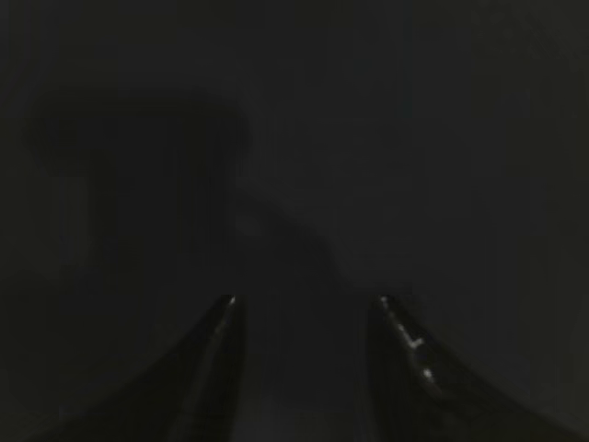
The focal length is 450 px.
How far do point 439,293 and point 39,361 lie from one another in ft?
0.464

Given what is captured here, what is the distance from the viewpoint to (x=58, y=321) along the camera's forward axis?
160mm

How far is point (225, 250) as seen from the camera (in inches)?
6.34

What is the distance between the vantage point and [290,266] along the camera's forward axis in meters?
0.160

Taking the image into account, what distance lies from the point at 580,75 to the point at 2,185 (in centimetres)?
21.2

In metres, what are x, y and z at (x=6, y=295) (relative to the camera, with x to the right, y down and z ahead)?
(-0.101, 0.031, 0.161)

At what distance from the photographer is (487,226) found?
0.527 ft

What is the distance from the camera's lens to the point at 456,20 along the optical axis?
16.7 cm

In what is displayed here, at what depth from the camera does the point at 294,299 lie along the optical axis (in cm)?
15.9

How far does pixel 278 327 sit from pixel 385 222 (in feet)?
0.173

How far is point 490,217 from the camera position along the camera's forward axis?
0.528 ft

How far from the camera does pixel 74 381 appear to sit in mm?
158

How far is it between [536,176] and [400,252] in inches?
2.18

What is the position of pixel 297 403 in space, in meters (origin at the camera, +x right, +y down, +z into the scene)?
(0.001, 0.068, 0.156)

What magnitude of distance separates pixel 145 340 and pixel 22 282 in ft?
0.159

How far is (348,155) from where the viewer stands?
0.536 ft

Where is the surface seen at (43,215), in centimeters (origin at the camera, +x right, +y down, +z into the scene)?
(-9.0, 0.4, 16.3)
